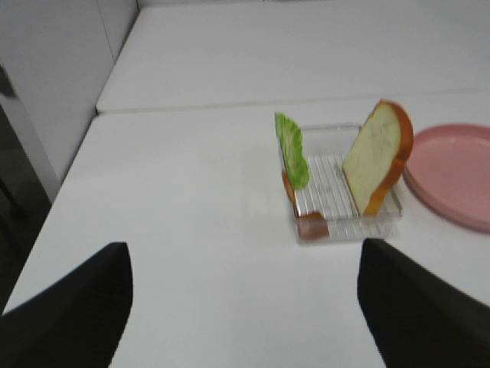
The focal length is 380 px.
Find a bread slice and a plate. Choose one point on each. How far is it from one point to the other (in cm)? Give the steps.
Bread slice: at (378, 155), depth ≈ 48.4 cm
Plate: at (448, 165), depth ≈ 58.3 cm
Offset across the image ≈ 14.1 cm
Depth offset = 58.3 - 48.4 = 9.9 cm
Total distance = √(offset across the image² + depth offset²) = √(14.1² + 9.9²) = 17.2 cm
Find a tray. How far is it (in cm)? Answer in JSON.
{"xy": [315, 206], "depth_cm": 53.6}
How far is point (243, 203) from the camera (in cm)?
54.5
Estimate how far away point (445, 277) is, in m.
0.446
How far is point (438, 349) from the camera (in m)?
0.077
